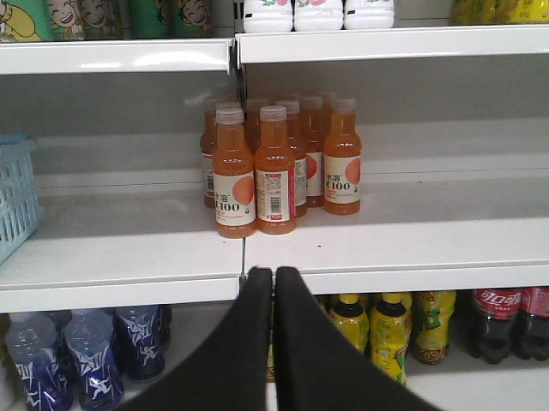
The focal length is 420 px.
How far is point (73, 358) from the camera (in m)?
0.69
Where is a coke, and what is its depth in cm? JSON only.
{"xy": [496, 306], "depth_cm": 75.1}
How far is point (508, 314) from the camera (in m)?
0.75
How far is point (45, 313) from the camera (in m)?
0.68
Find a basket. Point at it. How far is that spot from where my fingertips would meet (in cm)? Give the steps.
Where the fingertips would meet: pixel (272, 297), depth ≈ 12.0 cm
Basket: pixel (20, 211), depth ≈ 64.3 cm
Forward = object depth − fingertip depth = 64.3 − 12.0 = 52.3 cm
Right of the fingertips ≈ -38.0 cm
Down from the fingertips ≈ -0.1 cm
Distance = √(forward² + right² + down²) = √(52.3² + (-38.0)² + (-0.1)²) = 64.6 cm
